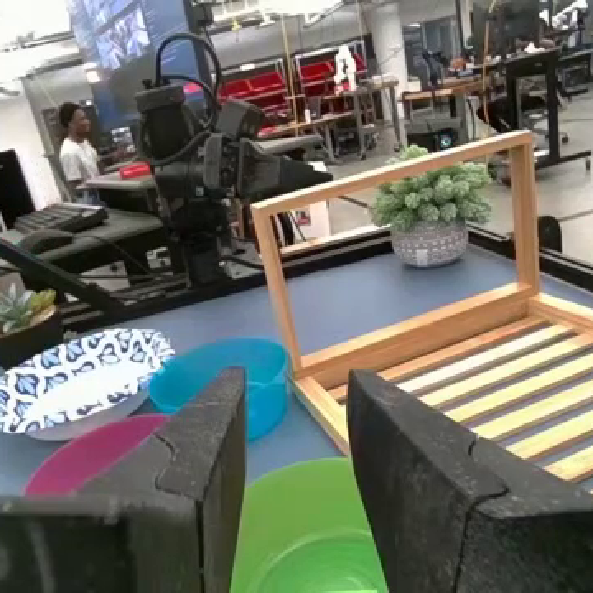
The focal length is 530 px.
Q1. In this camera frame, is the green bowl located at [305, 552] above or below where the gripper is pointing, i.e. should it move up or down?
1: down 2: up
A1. 1

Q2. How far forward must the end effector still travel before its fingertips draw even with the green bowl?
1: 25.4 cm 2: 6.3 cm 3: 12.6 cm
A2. 3

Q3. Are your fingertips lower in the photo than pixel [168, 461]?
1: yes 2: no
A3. 2

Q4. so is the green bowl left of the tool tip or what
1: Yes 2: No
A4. 2

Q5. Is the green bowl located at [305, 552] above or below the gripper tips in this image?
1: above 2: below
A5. 2

